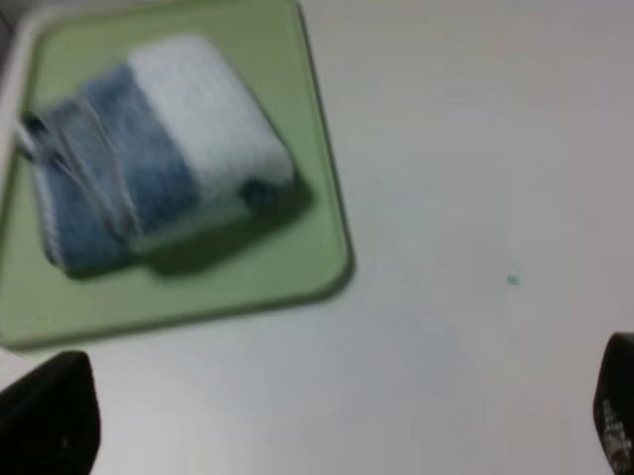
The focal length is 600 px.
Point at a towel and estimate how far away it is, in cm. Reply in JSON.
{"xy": [159, 147], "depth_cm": 40.0}
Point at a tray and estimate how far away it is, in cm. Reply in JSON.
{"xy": [247, 277], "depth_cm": 42.5}
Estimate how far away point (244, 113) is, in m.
0.428
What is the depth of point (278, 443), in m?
0.359
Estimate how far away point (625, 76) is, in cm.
50.7
